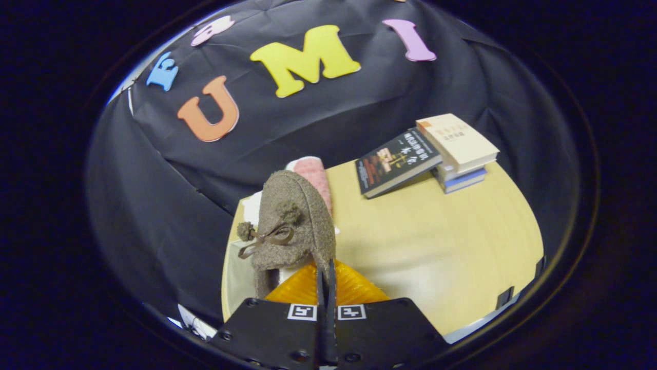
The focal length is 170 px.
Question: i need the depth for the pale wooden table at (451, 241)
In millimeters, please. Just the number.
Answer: 321

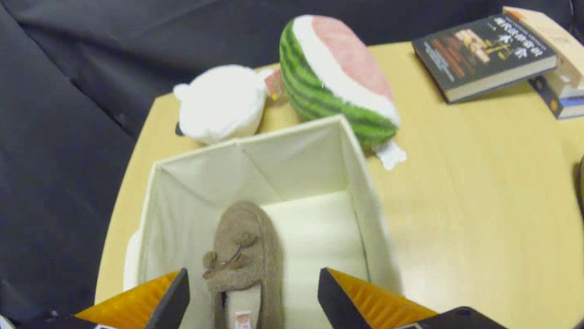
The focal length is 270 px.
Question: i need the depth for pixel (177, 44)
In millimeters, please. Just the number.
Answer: 588

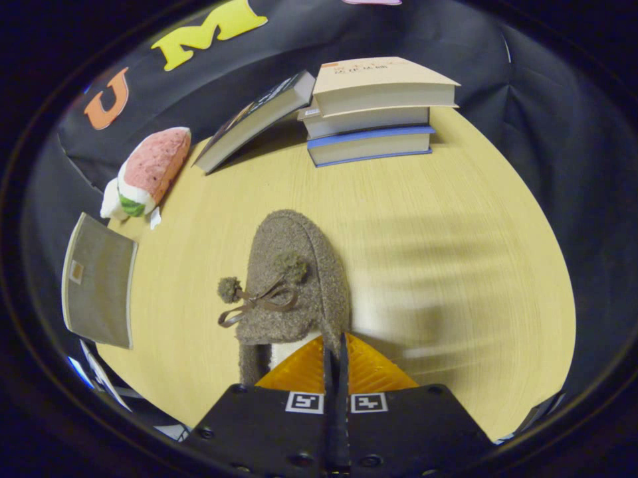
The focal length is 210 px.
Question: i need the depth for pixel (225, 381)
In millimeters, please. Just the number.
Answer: 163

